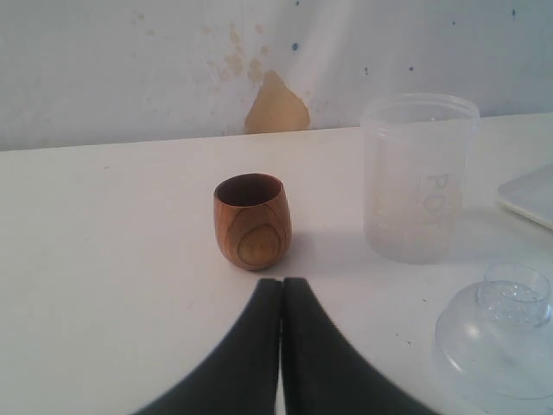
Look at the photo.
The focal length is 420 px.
What's nearer the camera in this picture, the tray at x=529, y=194 or the frosted cup at x=419, y=177?
=> The frosted cup.
Can you tell how far the spot at x=543, y=271 is from the camera? In inches, please.
=> 15.0 in.
Which has more distance from the camera: the spot at x=442, y=285 or the spot at x=52, y=378?
=> The spot at x=442, y=285.
What is the true 3D distance from the tray at x=529, y=194 to the frosted cup at x=419, y=177? In inches, please.
=> 7.9 in.
Let me know how far beyond the spot at x=66, y=300 the spot at x=54, y=188 sits along the viewing direction. In inches, please.
=> 7.7 in.
What's the distance to the spot at x=488, y=28 from the camera position? In inches, please.
=> 26.3 in.
dist the spot at x=52, y=378 to the spot at x=543, y=271? In inches, please.
=> 16.3 in.
The spot at x=24, y=122: less than 14 in from camera?
=> No.
